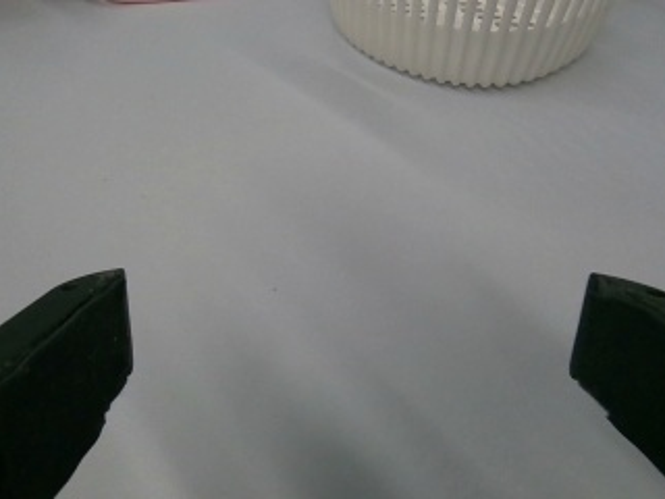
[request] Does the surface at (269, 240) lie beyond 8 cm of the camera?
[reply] Yes
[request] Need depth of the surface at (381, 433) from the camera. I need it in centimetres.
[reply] 14 cm
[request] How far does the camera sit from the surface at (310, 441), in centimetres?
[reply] 13 cm
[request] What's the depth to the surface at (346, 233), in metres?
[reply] 0.18 m
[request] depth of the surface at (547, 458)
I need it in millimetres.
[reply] 130 mm
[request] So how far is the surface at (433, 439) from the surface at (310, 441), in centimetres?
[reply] 4 cm
